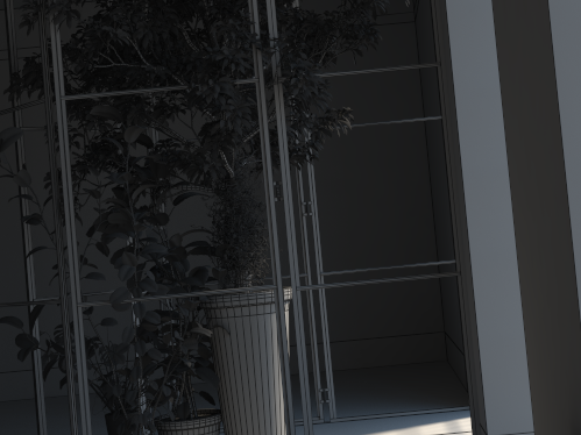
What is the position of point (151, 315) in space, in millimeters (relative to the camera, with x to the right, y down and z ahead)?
(-762, 544, 5808)

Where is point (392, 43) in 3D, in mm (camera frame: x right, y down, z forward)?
(1140, -1933, 11390)

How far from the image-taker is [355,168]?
11.4m

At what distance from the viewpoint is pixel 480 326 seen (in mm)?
5076

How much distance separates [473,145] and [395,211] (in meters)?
6.24

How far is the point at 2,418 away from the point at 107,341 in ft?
5.46

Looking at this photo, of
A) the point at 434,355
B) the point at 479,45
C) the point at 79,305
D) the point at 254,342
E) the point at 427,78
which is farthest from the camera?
the point at 434,355

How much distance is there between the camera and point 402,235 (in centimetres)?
1132

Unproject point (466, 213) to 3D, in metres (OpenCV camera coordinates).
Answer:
(0.88, -0.02, 5.10)

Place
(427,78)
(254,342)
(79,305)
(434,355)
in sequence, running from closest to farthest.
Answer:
(79,305), (254,342), (427,78), (434,355)

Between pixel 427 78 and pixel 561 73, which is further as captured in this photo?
pixel 427 78

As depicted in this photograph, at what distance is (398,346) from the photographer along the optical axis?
11.3 metres

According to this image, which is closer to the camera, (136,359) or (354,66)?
(136,359)

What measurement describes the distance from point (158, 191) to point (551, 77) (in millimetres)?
4558

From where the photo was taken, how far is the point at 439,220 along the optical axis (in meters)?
10.4

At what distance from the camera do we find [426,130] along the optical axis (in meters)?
11.1

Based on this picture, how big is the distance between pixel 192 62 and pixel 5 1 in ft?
4.07

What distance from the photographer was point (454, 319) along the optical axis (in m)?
9.50

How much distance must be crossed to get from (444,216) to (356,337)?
2275 mm

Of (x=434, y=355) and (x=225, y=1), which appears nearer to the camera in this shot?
(x=225, y=1)

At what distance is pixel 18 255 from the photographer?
11671mm

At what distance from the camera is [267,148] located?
5.57 meters

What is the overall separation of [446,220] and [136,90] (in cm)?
441
